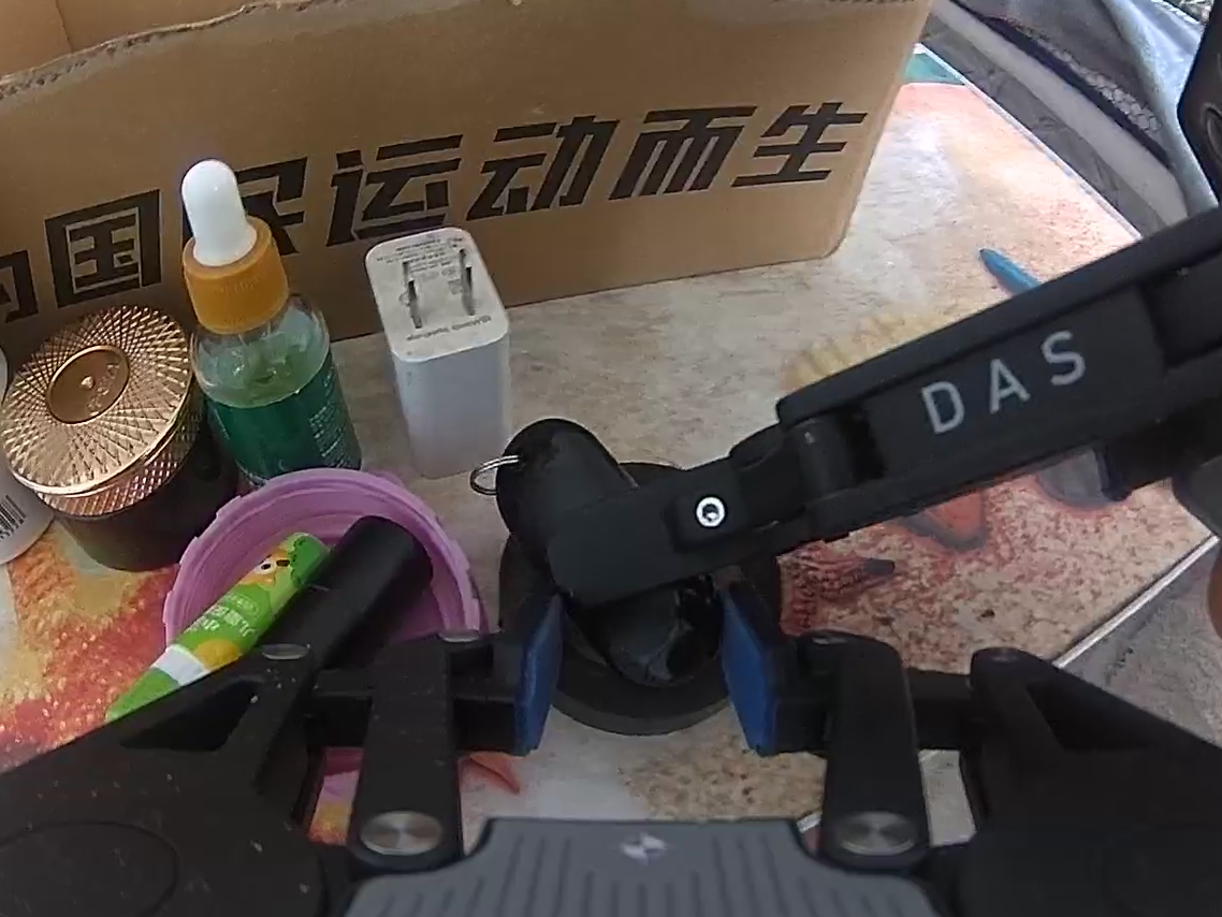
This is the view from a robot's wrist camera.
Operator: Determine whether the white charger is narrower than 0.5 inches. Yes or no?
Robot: No
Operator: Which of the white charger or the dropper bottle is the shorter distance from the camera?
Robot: The dropper bottle
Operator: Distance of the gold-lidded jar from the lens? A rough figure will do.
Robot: Approximately 6 inches
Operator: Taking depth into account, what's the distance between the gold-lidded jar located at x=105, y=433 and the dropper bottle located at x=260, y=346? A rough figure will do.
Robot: Approximately 2 inches
